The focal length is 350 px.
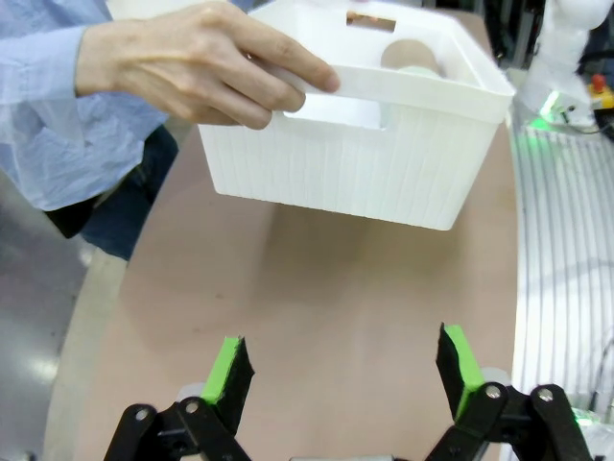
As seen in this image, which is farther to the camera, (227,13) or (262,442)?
(262,442)

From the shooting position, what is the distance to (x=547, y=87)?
635mm

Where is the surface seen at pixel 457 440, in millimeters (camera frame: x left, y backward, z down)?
(-37, -70, 50)

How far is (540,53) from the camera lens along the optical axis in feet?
1.959

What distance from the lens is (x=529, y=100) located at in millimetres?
707

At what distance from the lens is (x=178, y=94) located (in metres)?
0.199

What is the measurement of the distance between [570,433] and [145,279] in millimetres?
572

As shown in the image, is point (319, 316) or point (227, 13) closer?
point (227, 13)

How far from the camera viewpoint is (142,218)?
29.76 inches

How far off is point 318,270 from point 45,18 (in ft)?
1.901

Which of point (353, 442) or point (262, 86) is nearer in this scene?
point (262, 86)

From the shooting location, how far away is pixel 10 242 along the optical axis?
1965mm

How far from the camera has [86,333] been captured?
1.527m

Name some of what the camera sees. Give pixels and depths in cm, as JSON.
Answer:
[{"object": "basket", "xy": [384, 163], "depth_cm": 28.7}]

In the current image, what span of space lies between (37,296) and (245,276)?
2020 millimetres

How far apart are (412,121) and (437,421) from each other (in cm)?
34.3

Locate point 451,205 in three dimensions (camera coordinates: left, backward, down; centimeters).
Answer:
(-13.4, -30.4, -2.9)

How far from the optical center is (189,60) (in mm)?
181
